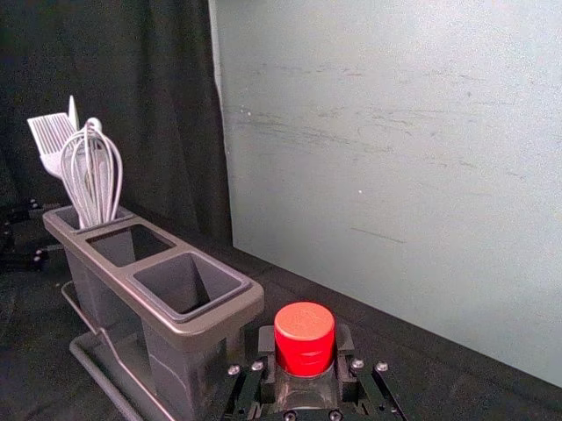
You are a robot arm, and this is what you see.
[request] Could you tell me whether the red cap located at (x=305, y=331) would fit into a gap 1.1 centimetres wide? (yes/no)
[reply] No
